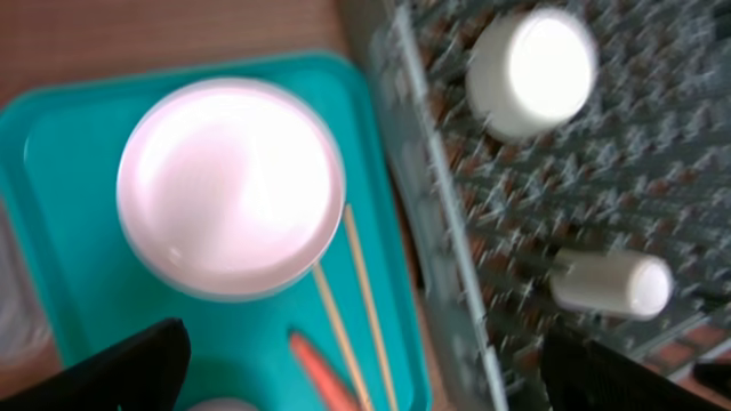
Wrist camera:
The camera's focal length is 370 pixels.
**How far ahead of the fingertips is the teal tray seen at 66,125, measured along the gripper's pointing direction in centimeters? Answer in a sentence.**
Only counting the approach direction, the teal tray is forward of the fingertip plane by 22.2 centimeters.

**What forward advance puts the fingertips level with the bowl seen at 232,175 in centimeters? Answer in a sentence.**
For the fingertips to be even with the bowl seen at 232,175, the arm must advance 24.0 centimeters.

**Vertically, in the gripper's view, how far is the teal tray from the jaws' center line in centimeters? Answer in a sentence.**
The up/down offset of the teal tray from the tool axis, in the end effector's frame, is 0.1 centimeters up.

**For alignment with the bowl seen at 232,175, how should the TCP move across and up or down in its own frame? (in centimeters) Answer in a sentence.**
To line the gripper up with the bowl seen at 232,175 in its own frame, it should move 12.1 centimeters left and 4.9 centimeters down.

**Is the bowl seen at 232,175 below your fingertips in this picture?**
No.

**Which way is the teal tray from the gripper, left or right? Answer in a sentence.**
In this image, the teal tray sits on the gripper's left.

